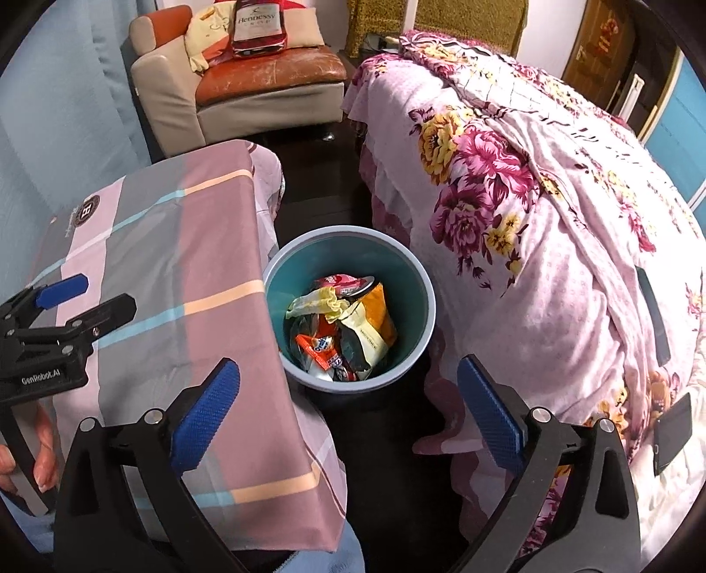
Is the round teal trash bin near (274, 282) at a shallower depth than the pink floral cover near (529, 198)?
No.
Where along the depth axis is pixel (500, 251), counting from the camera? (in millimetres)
Approximately 288 mm.
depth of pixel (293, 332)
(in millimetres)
Approximately 435 mm.
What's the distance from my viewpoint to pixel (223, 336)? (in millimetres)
Approximately 261 mm.
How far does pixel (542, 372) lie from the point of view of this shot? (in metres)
Approximately 0.229 m.
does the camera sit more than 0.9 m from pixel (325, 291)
No.
